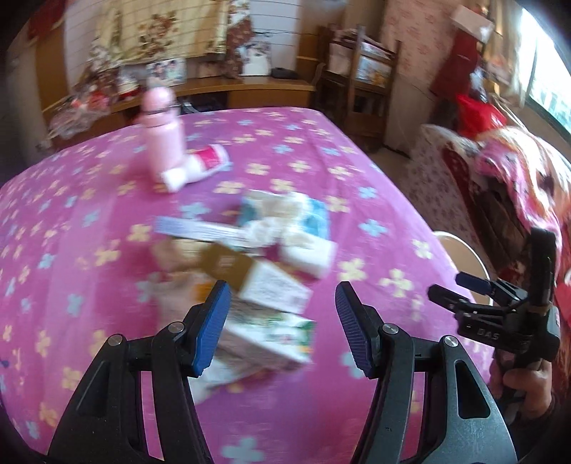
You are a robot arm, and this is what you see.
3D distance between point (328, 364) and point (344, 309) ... 13.3 cm
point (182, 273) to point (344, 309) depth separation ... 9.7 cm
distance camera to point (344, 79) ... 112.6 cm
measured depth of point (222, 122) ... 53.8 cm
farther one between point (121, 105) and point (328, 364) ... point (121, 105)
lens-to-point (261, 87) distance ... 114.1 cm
